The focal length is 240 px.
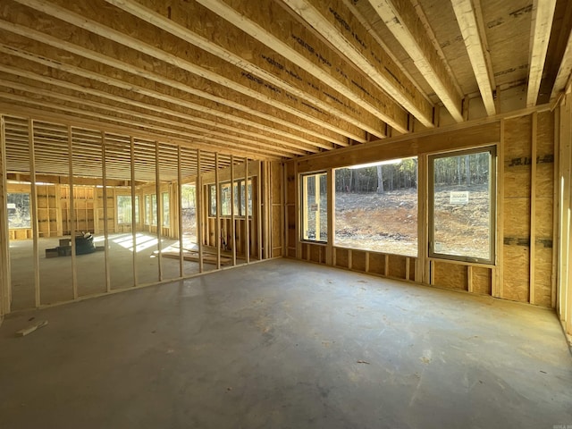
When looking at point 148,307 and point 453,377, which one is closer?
point 453,377

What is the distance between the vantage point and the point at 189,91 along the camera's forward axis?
2.75 m

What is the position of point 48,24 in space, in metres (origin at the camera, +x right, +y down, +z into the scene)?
(-1.88, -1.50, 1.87)

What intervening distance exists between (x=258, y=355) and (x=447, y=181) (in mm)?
4028

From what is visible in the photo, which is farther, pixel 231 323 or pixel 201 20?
pixel 231 323

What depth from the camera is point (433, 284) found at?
4215 mm

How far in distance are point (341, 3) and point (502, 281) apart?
4261 millimetres

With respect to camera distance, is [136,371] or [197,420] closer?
[197,420]

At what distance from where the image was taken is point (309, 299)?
3.64 m

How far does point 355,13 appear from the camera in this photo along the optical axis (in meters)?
1.93

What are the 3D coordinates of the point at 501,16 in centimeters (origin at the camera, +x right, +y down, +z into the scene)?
(199, -183, 217)

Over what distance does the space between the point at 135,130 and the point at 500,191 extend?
6.05m

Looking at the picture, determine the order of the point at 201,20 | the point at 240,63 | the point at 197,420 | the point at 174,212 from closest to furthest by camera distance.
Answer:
the point at 197,420 → the point at 201,20 → the point at 240,63 → the point at 174,212

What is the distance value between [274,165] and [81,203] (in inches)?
510

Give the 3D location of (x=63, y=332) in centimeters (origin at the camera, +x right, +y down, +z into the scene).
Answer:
(-260, 139, 276)

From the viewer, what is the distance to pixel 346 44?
201 cm

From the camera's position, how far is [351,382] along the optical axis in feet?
6.23

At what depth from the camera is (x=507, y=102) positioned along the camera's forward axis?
3.47 metres

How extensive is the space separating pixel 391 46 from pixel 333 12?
1000 mm

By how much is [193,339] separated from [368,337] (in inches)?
75.0

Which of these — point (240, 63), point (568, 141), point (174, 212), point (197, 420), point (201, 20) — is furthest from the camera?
point (174, 212)

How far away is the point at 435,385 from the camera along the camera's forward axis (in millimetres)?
1854

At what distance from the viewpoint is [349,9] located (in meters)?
1.89
